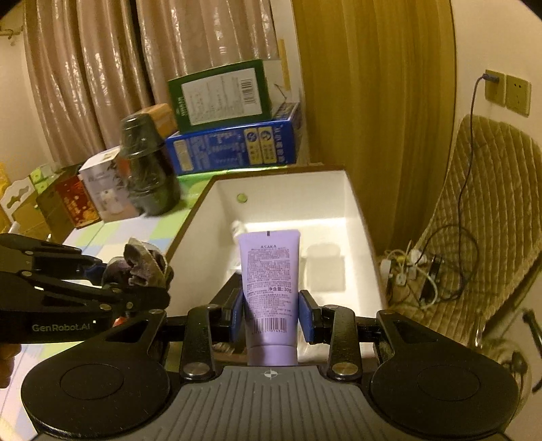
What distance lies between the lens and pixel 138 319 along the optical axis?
3.05 inches

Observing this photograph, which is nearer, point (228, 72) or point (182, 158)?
point (228, 72)

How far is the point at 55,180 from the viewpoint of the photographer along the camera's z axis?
39.96 inches

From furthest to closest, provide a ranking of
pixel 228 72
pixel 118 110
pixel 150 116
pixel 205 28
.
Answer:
pixel 118 110 > pixel 205 28 > pixel 150 116 > pixel 228 72

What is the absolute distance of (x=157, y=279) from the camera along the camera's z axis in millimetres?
165

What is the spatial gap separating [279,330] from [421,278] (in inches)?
29.15

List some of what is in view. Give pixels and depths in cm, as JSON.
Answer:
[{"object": "scrunchie", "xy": [142, 265], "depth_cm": 16.2}, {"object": "quilted chair", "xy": [481, 210], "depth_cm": 49.2}, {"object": "lilac cream tube", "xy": [269, 288], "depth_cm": 12.8}]

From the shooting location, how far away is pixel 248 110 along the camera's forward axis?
44.1 cm

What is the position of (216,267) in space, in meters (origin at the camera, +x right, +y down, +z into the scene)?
(-0.087, 0.052, 0.420)

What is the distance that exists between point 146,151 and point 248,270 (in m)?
0.496

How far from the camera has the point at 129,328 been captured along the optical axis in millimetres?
72

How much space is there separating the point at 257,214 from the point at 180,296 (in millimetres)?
245

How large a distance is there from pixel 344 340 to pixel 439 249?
2.699ft

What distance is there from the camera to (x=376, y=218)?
84.3 cm

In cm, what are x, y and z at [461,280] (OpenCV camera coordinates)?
(57.1, 13.0, 58.4)

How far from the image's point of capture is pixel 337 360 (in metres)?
0.061

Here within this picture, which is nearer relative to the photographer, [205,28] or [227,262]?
[227,262]

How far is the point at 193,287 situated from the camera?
0.349 meters
